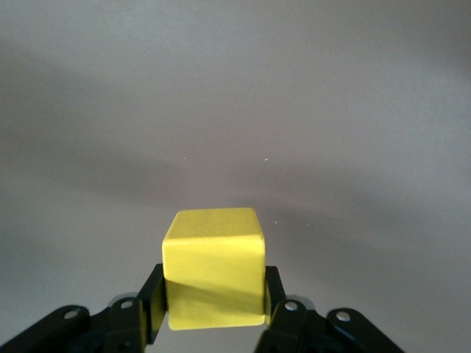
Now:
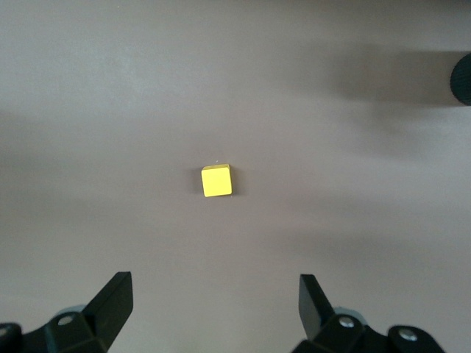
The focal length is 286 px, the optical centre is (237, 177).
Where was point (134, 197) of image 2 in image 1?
[109, 190]
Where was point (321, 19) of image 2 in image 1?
out of view
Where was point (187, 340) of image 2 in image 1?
out of view
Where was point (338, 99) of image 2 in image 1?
out of view
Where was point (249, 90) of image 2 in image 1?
[357, 41]
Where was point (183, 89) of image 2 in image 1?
[232, 12]
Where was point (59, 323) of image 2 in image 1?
on the gripper
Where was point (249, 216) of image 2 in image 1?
[296, 259]
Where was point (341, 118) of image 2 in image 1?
out of view
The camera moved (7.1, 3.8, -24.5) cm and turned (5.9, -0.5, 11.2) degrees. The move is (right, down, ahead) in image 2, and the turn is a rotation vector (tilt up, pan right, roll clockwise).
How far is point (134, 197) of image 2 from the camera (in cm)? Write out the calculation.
In image 1: (109, 190)
Lens distortion: small
With the camera's turn undone = (109, 190) rotated by (-5.9, 0.5, -11.2) degrees = (118, 244)
Shift in y = 244 − 197 = 47 px
Pixels from centre = 244 − 177 = 67 px
Depth = (focal length × move down − pixels from centre × move ahead) / shift = (286 × 3.8 − 67 × (-24.5)) / 47 = (1086.8 − (-1641.5)) / 47 = 2728.3 / 47 = 58.0 cm
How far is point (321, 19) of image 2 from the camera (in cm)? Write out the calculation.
In image 1: out of view, so can't triangulate
Depth by eye ≈ 50.5 cm
